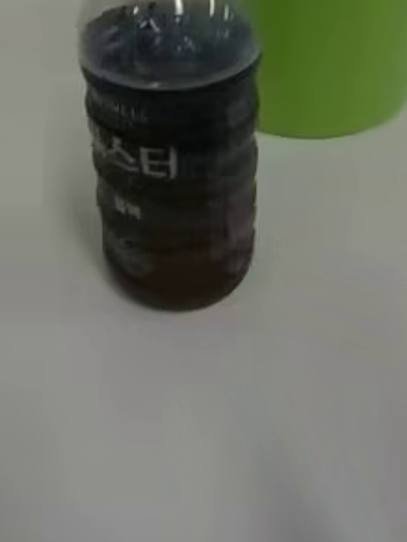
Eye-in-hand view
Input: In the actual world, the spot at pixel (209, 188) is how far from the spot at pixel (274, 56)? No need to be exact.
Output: 0.13 metres
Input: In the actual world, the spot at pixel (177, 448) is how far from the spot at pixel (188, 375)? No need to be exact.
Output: 0.03 metres
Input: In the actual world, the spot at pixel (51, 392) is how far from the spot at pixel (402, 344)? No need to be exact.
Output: 0.14 metres
